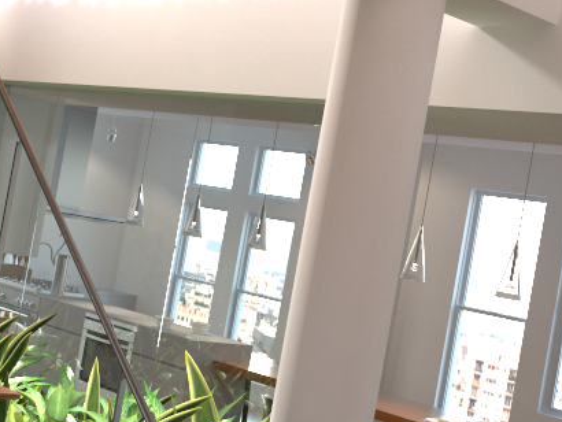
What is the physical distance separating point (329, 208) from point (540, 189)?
6.31 m

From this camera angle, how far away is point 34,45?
661 centimetres

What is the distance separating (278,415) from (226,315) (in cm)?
166

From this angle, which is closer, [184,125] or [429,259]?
[184,125]

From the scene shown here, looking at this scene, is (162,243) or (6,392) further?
(162,243)

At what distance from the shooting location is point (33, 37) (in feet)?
21.8

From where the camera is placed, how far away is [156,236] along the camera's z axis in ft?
19.3

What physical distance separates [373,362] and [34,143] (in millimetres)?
3468

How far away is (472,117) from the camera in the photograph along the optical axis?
15.7 ft

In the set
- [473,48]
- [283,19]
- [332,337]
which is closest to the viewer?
[332,337]

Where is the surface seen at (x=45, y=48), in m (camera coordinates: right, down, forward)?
(-1.28, -0.88, 6.53)

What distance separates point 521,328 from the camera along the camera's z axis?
986cm

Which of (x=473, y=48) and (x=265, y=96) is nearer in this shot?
(x=473, y=48)

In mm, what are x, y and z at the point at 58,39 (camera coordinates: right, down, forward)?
(-1195, -922, 6459)

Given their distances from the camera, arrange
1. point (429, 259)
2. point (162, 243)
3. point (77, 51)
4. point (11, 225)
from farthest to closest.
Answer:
point (429, 259)
point (11, 225)
point (77, 51)
point (162, 243)

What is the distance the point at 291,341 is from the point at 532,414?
6.18 m

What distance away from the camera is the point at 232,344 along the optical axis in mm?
5428

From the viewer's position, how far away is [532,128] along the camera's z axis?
15.7ft

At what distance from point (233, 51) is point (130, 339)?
1516 millimetres

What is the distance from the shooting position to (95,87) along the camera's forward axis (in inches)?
246

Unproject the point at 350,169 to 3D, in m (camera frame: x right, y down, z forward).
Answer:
(0.21, -0.13, 3.79)

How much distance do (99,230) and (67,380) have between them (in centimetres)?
82

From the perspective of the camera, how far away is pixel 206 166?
5.71 meters
